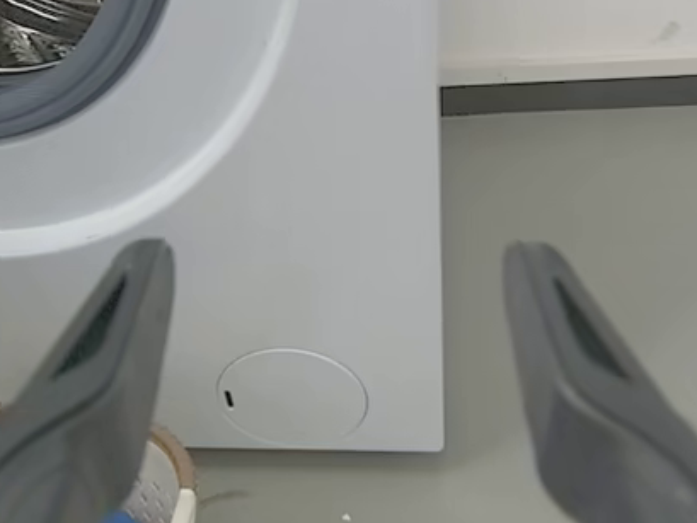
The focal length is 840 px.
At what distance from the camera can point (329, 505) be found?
676mm

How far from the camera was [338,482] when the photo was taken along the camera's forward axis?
27.20 inches

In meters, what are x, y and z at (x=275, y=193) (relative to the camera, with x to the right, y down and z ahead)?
(-0.046, -0.043, 0.517)

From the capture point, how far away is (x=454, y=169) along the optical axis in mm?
1040

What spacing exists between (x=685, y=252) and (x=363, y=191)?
0.50 meters

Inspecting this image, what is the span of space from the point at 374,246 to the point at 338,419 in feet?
0.56

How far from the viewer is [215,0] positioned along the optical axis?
462mm

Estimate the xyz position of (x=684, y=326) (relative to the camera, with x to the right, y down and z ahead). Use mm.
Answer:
(310, 59, 798)

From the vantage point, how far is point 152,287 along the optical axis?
0.331 ft

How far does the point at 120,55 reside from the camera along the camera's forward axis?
0.49 metres

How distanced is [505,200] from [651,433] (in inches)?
36.07

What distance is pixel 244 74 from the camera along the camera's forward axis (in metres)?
0.49

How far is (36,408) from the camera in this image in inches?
3.36

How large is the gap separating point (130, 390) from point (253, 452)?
0.65m

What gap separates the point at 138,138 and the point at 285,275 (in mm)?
129

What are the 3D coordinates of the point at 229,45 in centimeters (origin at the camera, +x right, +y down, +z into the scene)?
(-6.9, -12.5, 47.6)

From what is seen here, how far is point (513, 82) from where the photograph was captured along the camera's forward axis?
1107 millimetres
